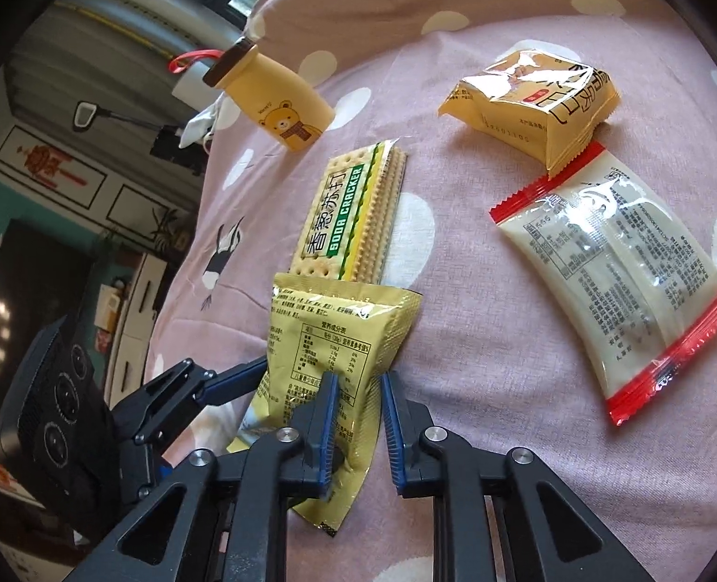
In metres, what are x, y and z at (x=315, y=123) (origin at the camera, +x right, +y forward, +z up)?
(-0.043, 0.252, 0.169)

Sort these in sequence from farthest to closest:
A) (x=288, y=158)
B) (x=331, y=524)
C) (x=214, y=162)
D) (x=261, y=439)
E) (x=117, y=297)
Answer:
(x=117, y=297) > (x=214, y=162) > (x=288, y=158) > (x=331, y=524) > (x=261, y=439)

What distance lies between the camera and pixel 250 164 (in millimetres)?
342

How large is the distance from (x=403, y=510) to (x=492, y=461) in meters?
0.049

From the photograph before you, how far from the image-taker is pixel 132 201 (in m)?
1.636

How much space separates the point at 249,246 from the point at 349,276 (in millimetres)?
148

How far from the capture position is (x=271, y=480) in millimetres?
58

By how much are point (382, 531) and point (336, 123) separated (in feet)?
1.013

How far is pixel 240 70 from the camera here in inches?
7.39

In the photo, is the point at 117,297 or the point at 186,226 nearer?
the point at 117,297

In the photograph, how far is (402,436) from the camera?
0.077 meters

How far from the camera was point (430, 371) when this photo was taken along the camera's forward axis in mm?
110

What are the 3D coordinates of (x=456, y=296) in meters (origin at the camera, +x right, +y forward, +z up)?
(0.041, 0.115, -0.002)

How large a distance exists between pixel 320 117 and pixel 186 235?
2.118 metres

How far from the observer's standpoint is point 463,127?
14.5cm

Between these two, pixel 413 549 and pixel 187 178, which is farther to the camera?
pixel 187 178

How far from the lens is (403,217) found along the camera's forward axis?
15.0cm
